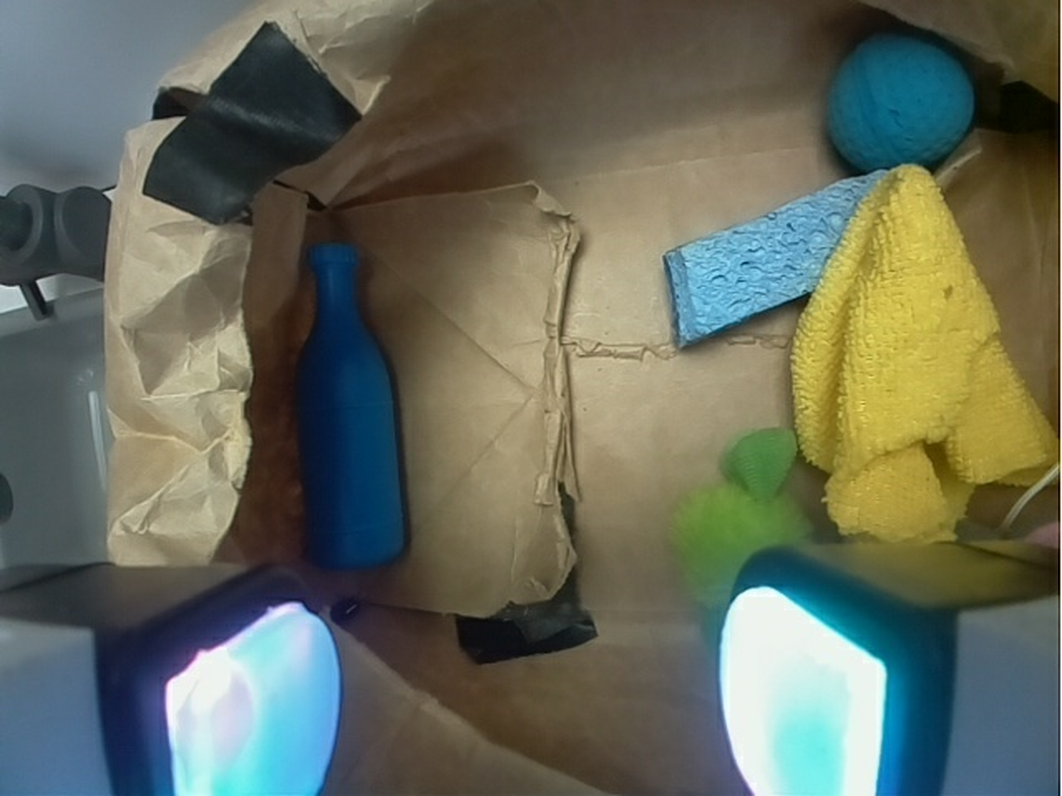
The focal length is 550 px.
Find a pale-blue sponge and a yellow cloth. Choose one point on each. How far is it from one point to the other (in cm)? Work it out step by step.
Pale-blue sponge: at (772, 257), depth ≈ 15.2 cm
Yellow cloth: at (913, 383), depth ≈ 12.3 cm
Difference across the image ≈ 4.2 cm
Depth difference = 15.2 − 12.3 = 2.9 cm
Straight-line distance = √(difference across the image² + depth difference²) = √(4.2² + 2.9²) = 5.1 cm
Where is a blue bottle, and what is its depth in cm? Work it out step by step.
Position in the image: (349, 433)
Edges: (338, 245), (358, 569)
Span in the image = √((358 − 338)² + (569 − 245)²) = 325 px
Physical span ≈ 11.0 cm
Distance = focal length × physical span / span in the image = 550 × 11.0 / 325 = 18.6 cm
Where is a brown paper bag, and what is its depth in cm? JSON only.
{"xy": [173, 415], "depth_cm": 10.8}
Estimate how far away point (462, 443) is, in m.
0.199
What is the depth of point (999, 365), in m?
0.127
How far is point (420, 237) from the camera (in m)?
0.196
